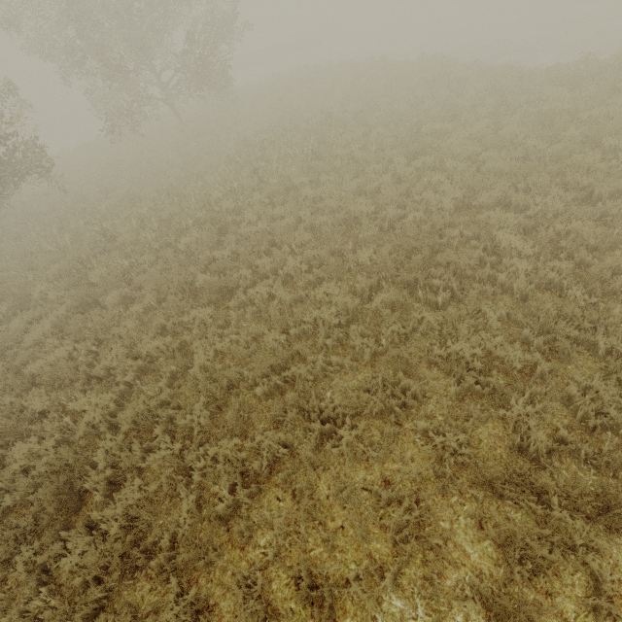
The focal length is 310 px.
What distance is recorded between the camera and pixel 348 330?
5641 millimetres

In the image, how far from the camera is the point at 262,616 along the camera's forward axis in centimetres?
316

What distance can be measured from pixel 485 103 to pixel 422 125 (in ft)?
9.35

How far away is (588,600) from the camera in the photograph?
8.98 feet

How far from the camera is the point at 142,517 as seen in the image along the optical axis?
4.20m

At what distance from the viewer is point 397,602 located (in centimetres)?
319

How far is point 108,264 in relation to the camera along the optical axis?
29.3ft

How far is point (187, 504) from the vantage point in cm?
391

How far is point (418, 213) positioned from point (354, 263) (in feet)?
6.19

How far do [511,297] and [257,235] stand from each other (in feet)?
19.3

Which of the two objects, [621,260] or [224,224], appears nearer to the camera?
[621,260]

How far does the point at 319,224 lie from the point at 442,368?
5.06 meters

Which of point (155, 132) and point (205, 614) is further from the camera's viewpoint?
point (155, 132)

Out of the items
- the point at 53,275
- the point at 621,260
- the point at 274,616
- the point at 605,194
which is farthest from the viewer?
the point at 53,275

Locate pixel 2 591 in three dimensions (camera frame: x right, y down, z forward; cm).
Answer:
(-407, 370, 410)

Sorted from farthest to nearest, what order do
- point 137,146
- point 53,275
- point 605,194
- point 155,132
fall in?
1. point 155,132
2. point 137,146
3. point 53,275
4. point 605,194

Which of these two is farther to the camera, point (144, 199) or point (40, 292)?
point (144, 199)

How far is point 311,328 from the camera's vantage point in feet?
18.8

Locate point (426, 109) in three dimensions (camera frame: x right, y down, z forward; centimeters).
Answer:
(451, -790, 1219)

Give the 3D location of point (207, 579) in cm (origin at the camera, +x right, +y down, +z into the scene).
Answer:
(-124, 321, 372)

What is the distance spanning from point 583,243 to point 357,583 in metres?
6.40

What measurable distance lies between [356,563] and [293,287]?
16.6ft

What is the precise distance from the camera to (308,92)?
1886 cm
